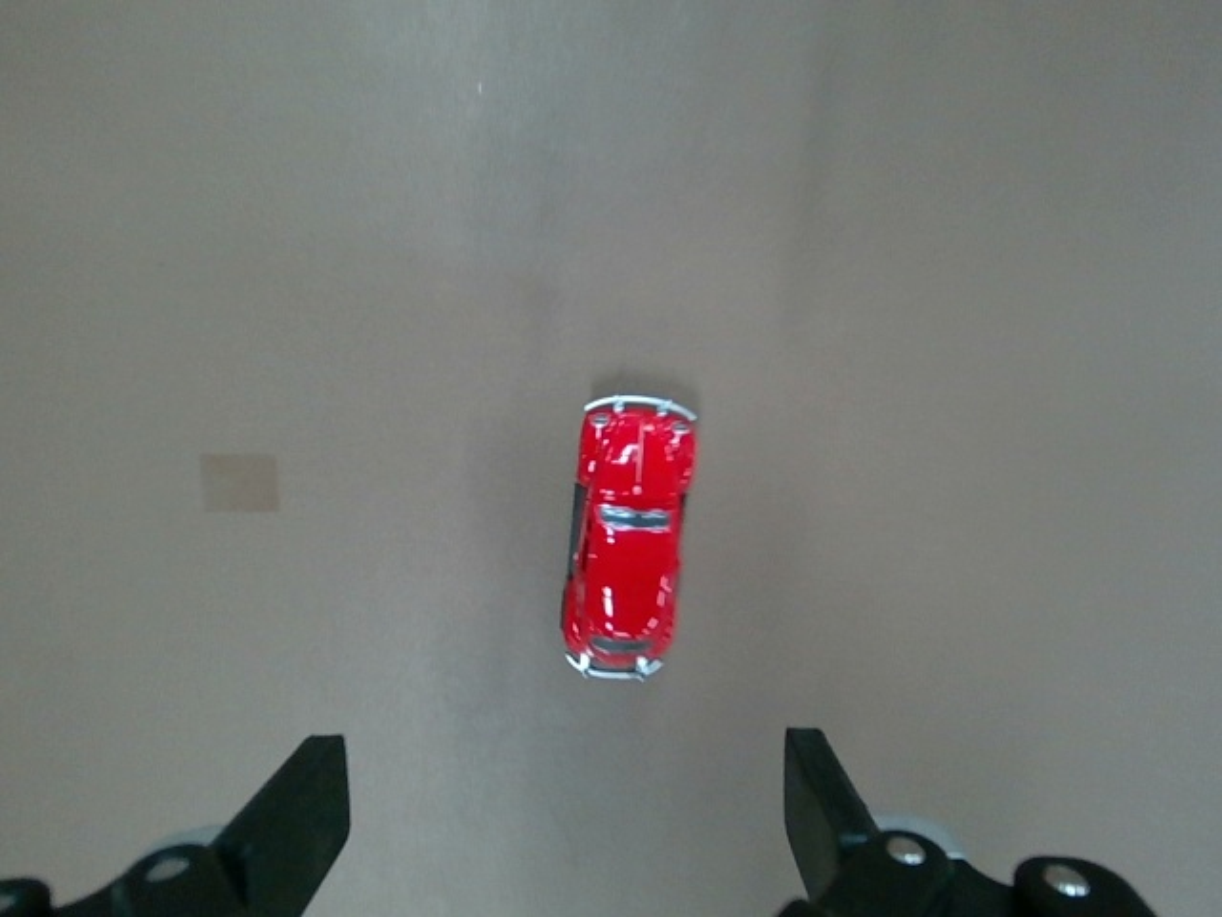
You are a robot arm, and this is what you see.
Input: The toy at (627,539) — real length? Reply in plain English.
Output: 0.115m or so.
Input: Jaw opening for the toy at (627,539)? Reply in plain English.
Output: 0.041m
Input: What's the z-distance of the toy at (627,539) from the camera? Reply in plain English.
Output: About 0.276m.
